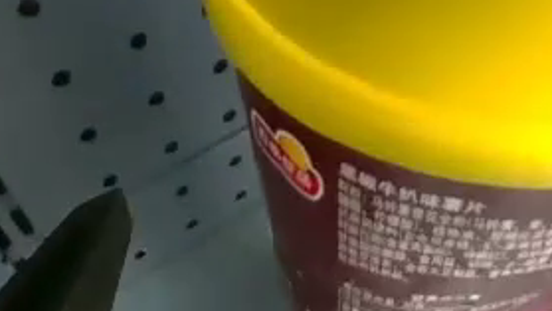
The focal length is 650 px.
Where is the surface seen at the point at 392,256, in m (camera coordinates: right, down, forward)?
(0.014, 0.012, 0.075)

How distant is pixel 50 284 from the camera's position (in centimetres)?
10.1

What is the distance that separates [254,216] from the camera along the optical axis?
301 millimetres

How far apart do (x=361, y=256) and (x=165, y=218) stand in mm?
204

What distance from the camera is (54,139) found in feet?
0.72

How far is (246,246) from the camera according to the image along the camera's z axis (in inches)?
11.47

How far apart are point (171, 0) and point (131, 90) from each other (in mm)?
33

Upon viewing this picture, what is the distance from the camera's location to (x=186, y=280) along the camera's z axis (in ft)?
0.93

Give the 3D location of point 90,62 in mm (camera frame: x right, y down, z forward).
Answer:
(-56, -27, 211)

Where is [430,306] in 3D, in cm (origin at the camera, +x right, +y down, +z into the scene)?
(2.0, 2.0, 8.3)

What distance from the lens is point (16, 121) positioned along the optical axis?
20.9 cm

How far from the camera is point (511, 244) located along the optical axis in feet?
0.22

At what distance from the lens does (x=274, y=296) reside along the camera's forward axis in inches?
10.81

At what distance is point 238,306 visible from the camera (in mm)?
274
